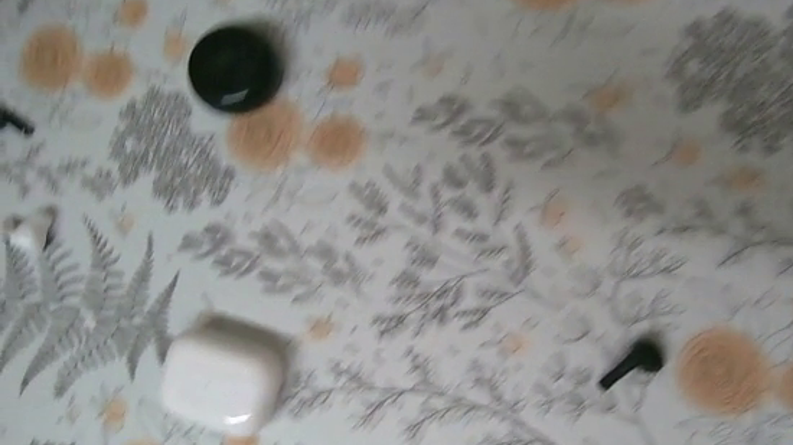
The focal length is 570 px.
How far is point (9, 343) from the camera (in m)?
0.309
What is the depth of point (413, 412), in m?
0.274
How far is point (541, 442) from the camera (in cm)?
26.4
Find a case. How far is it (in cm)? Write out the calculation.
Position in the image: (222, 372)
Opposite edges: (168, 353), (280, 394)
Apparent size = √((280 - 168)² + (394 - 353)²) = 119 px
True size ≈ 6.0 cm
Depth = focal length × true size / apparent size = 570 × 6.0 / 119 = 28.7 cm
